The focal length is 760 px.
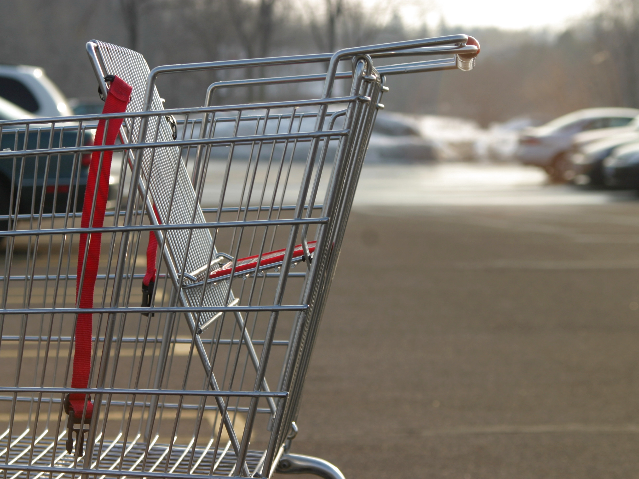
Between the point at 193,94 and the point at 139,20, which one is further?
the point at 193,94

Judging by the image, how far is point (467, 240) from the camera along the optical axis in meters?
9.24

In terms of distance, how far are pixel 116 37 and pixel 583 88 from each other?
89.7ft

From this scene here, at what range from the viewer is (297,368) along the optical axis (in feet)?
5.44

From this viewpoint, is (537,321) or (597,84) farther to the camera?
(597,84)

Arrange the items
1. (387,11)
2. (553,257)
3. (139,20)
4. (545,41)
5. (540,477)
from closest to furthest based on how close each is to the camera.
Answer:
(540,477) → (553,257) → (139,20) → (387,11) → (545,41)

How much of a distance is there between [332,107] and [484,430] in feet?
22.2

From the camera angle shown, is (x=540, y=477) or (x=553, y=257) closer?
(x=540, y=477)

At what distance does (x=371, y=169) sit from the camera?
23577 mm

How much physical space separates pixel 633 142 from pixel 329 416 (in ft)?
45.8

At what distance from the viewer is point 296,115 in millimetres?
2066

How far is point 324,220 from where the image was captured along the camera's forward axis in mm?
1497

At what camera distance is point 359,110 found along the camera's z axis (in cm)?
151

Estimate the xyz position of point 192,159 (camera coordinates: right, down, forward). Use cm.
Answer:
(-429, -271, 2552)

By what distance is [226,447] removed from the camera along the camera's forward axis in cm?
190

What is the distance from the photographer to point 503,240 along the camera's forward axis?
9350 millimetres

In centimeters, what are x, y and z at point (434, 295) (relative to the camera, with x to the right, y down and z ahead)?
(94, 46, 618)

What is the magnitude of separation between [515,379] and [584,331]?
1239 millimetres

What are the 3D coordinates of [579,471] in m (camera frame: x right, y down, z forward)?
(1.06, 0.95, 3.09)

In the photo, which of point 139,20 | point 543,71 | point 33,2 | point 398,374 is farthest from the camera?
point 543,71

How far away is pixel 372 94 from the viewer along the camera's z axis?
5.25 feet

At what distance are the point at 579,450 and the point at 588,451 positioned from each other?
0.12 feet

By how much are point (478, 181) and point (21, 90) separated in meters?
13.2
